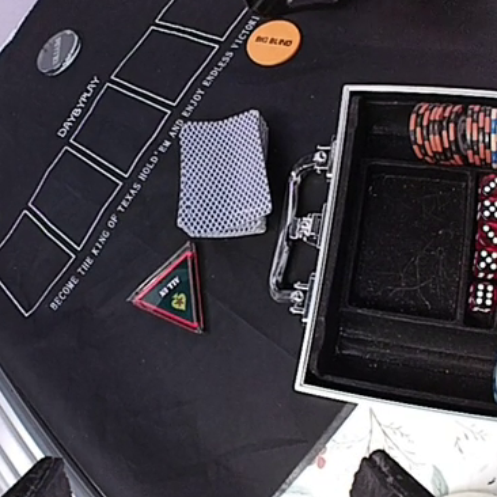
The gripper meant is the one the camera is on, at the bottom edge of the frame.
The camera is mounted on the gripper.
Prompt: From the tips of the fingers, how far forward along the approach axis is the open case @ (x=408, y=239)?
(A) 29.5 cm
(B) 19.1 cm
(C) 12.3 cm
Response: B

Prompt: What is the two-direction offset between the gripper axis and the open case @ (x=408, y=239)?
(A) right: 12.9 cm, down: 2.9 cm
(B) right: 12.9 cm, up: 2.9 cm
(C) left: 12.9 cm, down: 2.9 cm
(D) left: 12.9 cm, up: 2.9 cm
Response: A

